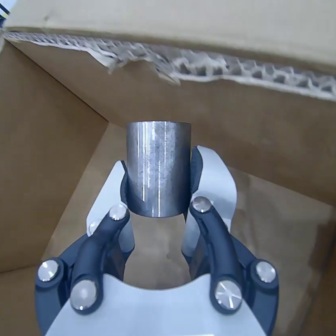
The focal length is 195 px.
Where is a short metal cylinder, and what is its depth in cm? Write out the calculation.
Location: (159, 150)
Edge pixels: (157, 217), (159, 121)
Apparent size = √((159 − 157)² + (217 − 121)²) = 96 px
Physical size ≈ 5.0 cm
Distance from the camera = focal length × physical size / apparent size = 195 × 5.0 / 96 = 10.2 cm
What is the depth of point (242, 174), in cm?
20.6
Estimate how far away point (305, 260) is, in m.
0.17
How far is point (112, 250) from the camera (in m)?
0.08
